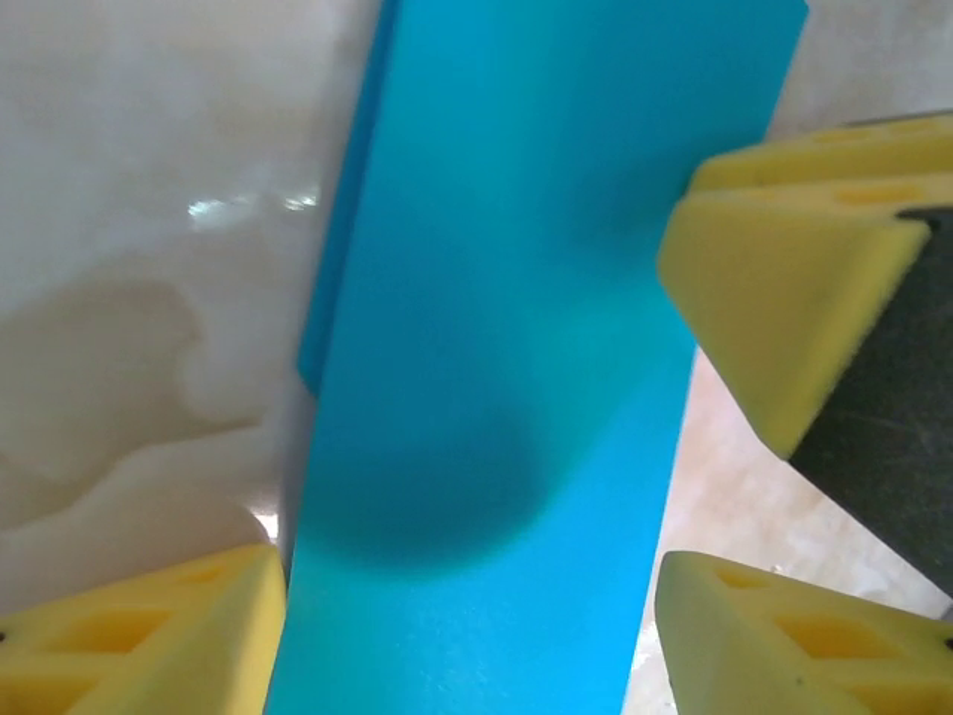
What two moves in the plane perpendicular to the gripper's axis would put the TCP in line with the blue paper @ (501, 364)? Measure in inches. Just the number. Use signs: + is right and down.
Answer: [0.2, -1.0]
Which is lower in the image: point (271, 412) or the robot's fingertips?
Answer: the robot's fingertips
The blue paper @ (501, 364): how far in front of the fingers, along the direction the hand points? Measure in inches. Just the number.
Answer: 1.0
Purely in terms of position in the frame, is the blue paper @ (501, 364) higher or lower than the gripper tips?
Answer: higher
